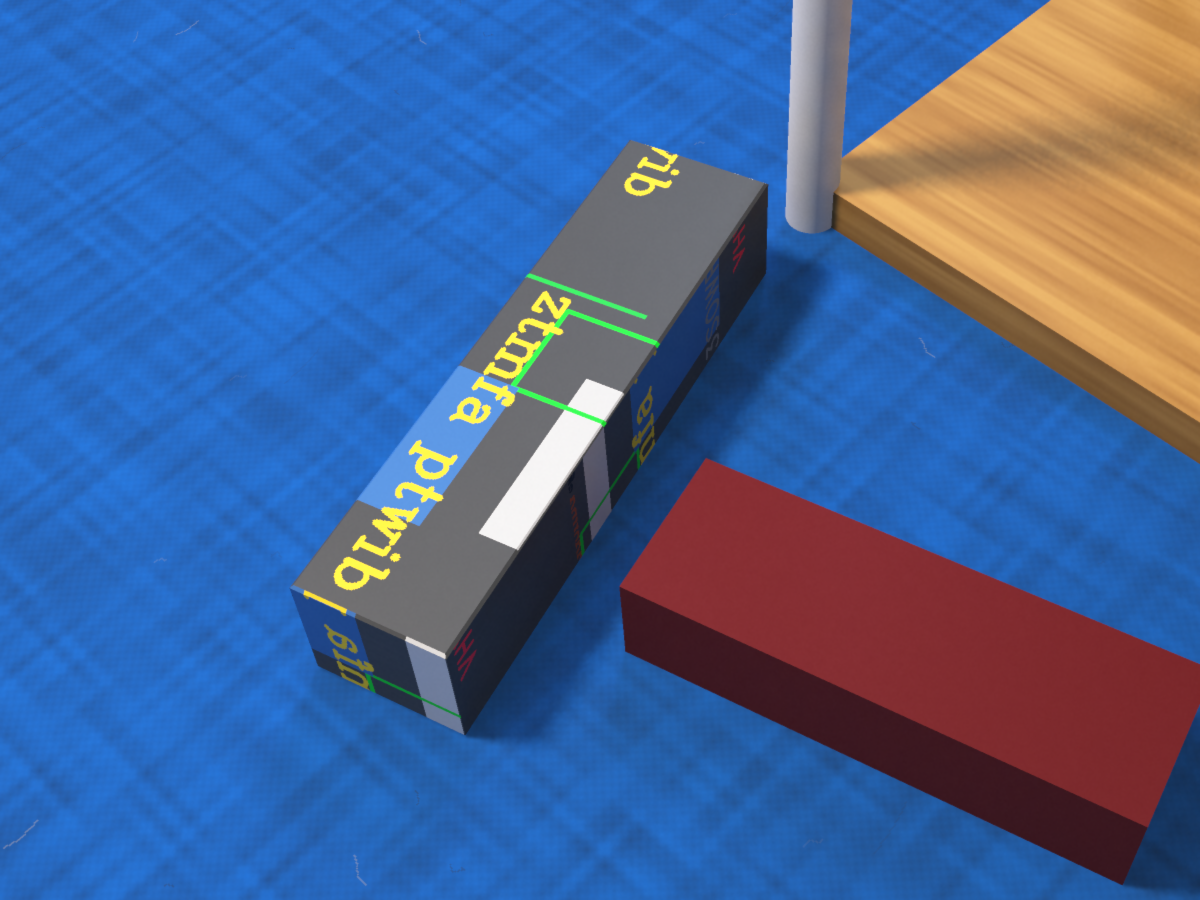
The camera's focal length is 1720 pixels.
Input: Is point (266, 177) farther from the camera than the block at (914, 665), or is it the other way around?
Output: point (266, 177)
Input: Do you think point (846, 163) or the box at (534, 437) is closer to the camera?
Output: the box at (534, 437)
Input: I'm checking: point (553, 592) further than 100 cm from the camera? Return a boolean.
Output: false
Input: What's the camera depth reading for point (876, 75)?
Output: about 58 cm
Input: dist the box at (534, 437) to the block at (914, 665)?
Output: about 11 cm
